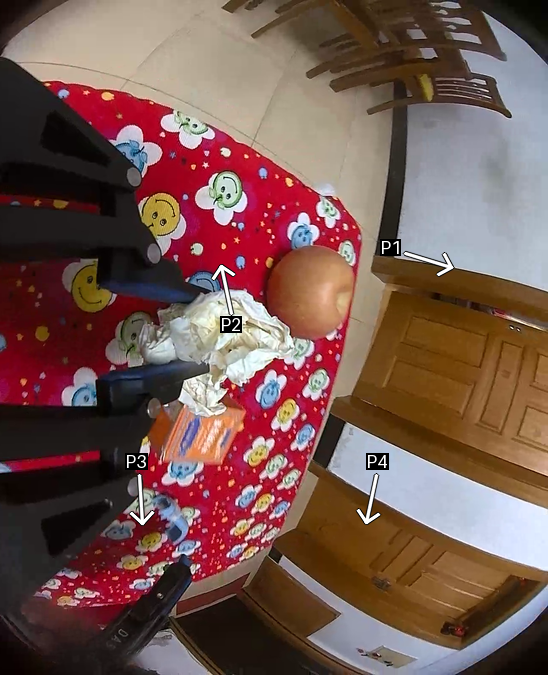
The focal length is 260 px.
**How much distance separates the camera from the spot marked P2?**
0.172 meters

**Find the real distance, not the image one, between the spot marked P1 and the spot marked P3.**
1.461 meters

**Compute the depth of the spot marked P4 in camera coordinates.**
1.364 meters

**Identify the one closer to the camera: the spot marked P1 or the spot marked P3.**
the spot marked P3

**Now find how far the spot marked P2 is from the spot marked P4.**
1.937 meters

